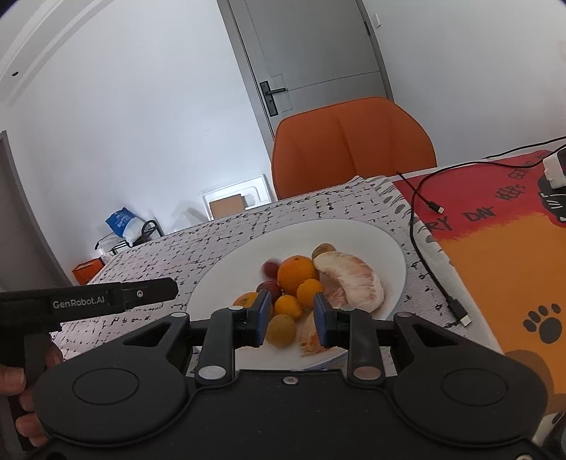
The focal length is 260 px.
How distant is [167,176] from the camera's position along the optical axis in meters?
1.74

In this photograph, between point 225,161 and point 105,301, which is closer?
point 105,301

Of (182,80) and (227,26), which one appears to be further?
(182,80)

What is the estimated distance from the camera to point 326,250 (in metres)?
0.27

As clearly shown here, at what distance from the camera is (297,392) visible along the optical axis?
0.05 meters

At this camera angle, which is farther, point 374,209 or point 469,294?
point 374,209

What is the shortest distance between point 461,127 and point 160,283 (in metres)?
1.13

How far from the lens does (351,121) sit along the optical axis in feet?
2.39

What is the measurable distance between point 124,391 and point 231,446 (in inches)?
1.09

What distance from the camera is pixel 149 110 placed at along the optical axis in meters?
1.52

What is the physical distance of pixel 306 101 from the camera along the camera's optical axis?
1.50m

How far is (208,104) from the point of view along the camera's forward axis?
4.975ft

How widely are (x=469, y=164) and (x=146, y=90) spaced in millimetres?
1909

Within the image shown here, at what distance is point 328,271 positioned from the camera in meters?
0.23

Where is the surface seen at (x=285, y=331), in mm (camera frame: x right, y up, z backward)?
(-4, -76, -197)

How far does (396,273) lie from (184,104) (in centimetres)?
177.8

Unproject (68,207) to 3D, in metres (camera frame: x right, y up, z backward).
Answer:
(-2.095, 0.254, -1.833)

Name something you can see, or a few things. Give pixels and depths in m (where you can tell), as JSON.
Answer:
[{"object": "brown fruit", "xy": [323, 249], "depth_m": 0.269}, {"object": "black cable", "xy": [412, 228]}, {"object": "red-orange mat", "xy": [495, 248], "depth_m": 0.226}, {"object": "yellow fruit", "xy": [281, 329], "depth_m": 0.198}]
